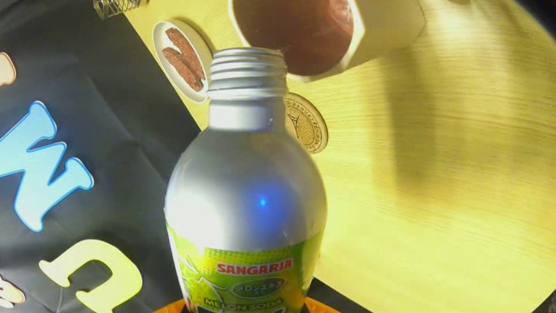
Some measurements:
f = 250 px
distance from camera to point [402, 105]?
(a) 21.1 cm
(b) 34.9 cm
(a)
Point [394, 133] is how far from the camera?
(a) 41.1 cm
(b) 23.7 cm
(b)
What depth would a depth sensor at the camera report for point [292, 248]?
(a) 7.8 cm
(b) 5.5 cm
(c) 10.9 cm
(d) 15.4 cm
(a)
